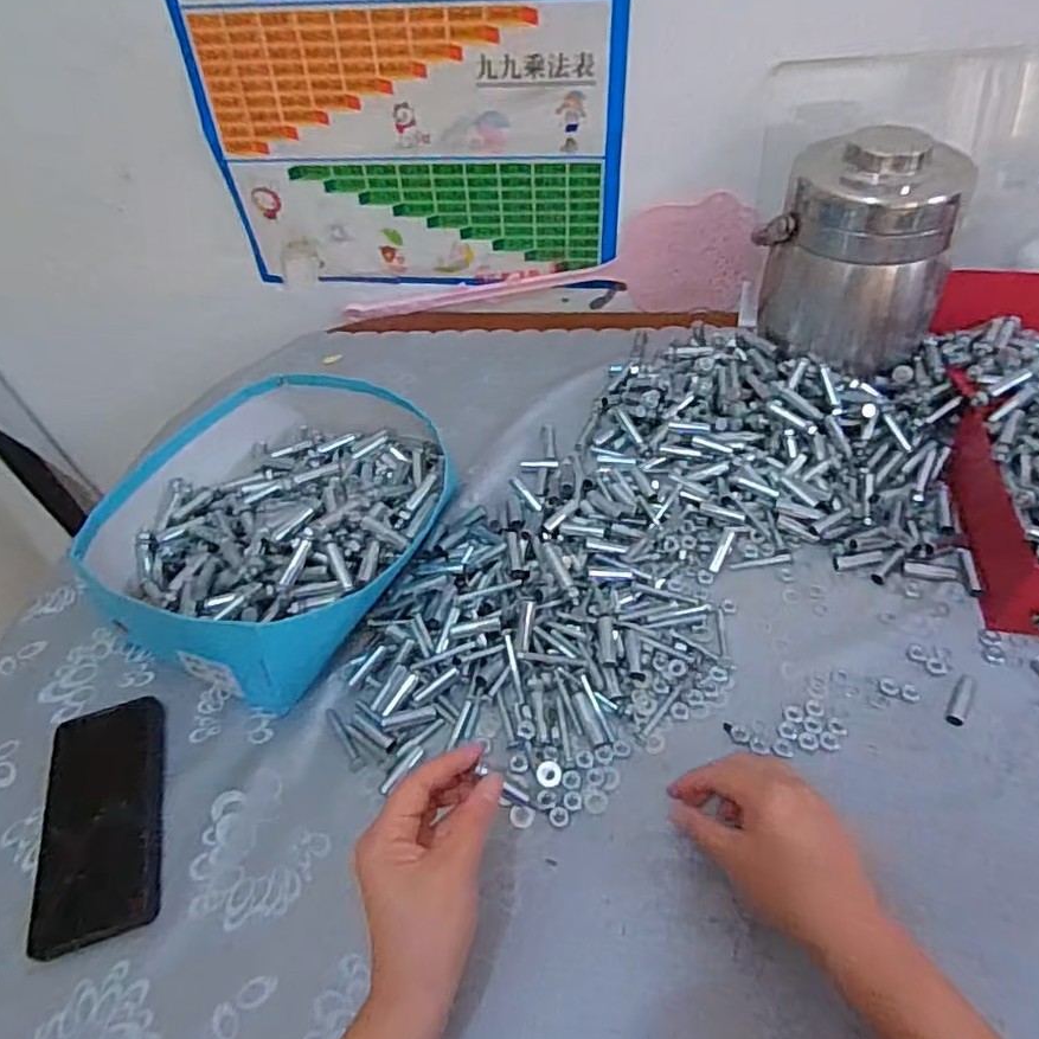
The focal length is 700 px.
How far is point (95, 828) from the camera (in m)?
0.484
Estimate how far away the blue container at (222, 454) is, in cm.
61.9
